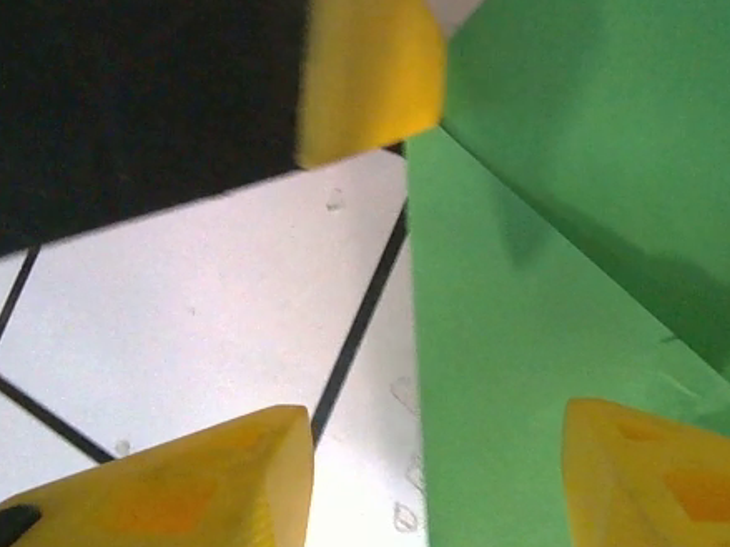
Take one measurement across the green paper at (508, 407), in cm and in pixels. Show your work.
Actual size ≈ 5.9 cm
Endpoints: (427, 498), (617, 286)
Size in pixels = √((617 − 427)² + (498 − 286)²) = 285 px
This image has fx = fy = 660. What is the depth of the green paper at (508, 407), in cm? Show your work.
Depth = focal length × actual size ÷ size in pixels = 660 × 5.9 ÷ 285 = 13.7 cm
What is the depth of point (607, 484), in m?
0.072
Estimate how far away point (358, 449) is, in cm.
14.4
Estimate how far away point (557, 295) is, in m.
0.136
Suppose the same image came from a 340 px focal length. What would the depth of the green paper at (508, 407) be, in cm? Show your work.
Depth = focal length × actual size ÷ size in pixels = 340 × 5.9 ÷ 285 = 7.0 cm
